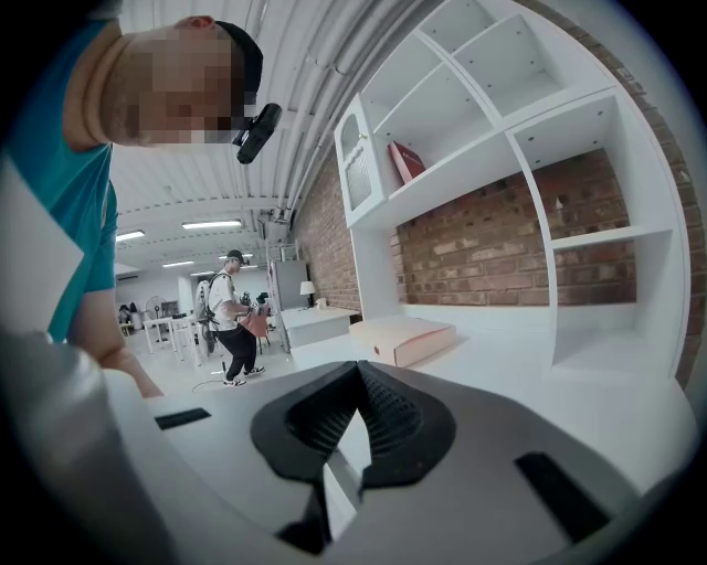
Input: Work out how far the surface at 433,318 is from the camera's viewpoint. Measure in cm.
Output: ~72.0 centimeters
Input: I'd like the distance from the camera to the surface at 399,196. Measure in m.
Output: ~0.527 meters
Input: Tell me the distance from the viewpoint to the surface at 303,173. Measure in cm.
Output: ~192.1 centimeters
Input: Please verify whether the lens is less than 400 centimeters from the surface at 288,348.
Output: yes
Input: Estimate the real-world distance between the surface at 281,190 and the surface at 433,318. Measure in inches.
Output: ~101.4 inches
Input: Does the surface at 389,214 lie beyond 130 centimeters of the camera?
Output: no
